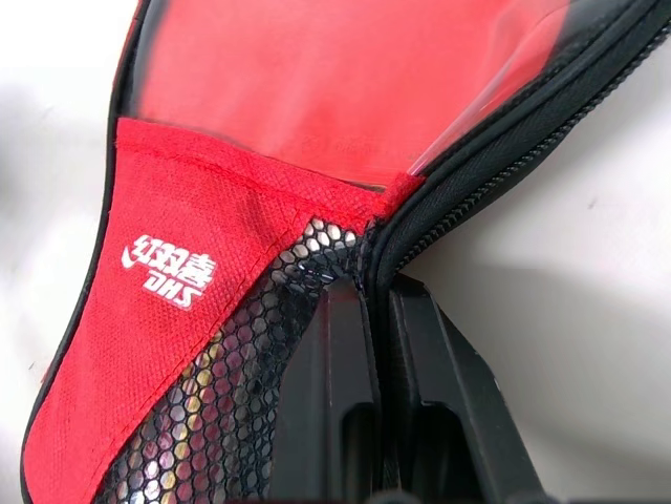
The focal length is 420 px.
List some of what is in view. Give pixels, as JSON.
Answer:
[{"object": "mesh pocket", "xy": [225, 410]}]

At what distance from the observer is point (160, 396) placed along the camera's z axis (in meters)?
0.104

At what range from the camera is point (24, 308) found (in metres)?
0.183

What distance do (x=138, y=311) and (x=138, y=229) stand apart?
2.5 cm

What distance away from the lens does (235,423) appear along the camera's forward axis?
0.309ft

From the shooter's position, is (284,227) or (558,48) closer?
(558,48)

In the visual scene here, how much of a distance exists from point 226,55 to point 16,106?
0.534 ft

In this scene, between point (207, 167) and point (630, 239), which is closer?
point (630, 239)

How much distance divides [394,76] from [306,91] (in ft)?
0.084

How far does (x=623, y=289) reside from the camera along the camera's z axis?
8.8 centimetres

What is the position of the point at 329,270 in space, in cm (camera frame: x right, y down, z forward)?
(0.0, 0.4, 9.5)

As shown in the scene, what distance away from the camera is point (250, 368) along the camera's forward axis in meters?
0.096

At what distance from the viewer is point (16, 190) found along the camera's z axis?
20.7cm

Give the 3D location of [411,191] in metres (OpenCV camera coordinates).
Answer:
(0.016, -0.012, 0.083)

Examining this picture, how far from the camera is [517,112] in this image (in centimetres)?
7.3

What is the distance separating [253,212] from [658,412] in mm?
100

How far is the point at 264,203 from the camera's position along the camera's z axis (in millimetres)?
110

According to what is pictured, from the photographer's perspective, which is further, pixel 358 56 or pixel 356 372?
pixel 358 56
